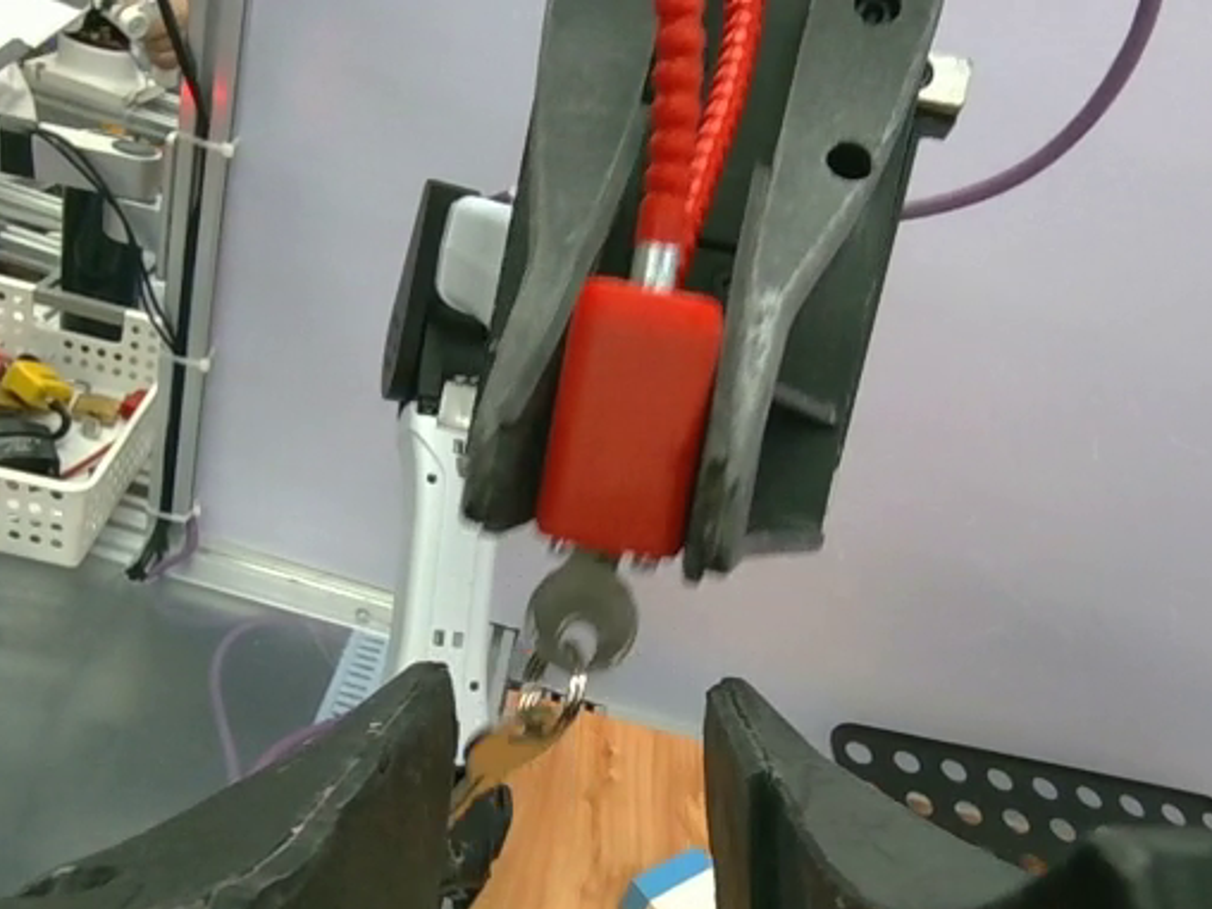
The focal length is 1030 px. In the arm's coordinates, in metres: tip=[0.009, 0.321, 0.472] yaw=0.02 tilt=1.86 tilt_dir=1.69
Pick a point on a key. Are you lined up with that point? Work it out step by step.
Key: pixel (578, 614)
Where the gripper would land if lowered straight down: (576, 690)
Offset right in the picture: about -0.004 m
Offset up in the picture: about -0.008 m (measured in the arm's xy plane; from this camera angle, the point appears above the landing spot)
Picture right, in the arm's axes = (cos(yaw), sin(yaw)) = (cos(0.02), sin(0.02)) = (1.000, 0.020)
Picture up, in the arm's axes = (-sin(yaw), cos(yaw)) = (-0.020, 1.000)
Move = offset right * picture right + offset up * picture up = -0.004 * (1.000, 0.020) + (-0.008) * (-0.020, 1.000) = (-0.004, -0.008) m
New position = tip + move = (0.009, 0.321) + (-0.004, -0.008) = (0.005, 0.313) m
Length of the move = sqrt((-0.004)^2 + (-0.008)^2) = 0.009 m
Lined up (within 0.02 m)? 0.009 < 0.02, so yes
